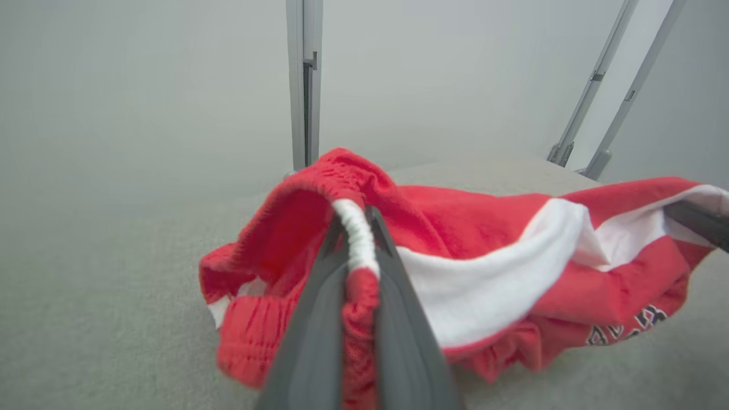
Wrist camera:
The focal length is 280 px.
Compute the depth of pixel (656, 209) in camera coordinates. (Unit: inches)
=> 6.4
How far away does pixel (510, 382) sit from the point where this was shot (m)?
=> 0.183
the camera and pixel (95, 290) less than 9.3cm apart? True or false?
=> false
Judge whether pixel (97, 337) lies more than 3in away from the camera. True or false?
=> true
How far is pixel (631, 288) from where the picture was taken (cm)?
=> 13.5
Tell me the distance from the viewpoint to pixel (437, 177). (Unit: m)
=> 0.411
